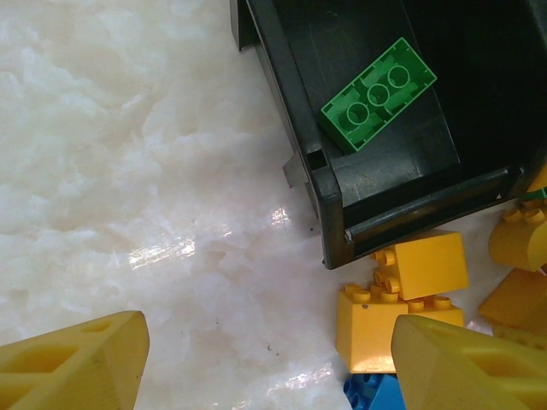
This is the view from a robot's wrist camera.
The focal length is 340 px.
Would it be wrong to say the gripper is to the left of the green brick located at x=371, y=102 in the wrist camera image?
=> no
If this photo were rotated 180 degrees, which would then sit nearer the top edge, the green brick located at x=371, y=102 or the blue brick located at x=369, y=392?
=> the blue brick
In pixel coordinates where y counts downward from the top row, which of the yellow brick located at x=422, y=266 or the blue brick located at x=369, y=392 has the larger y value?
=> the blue brick
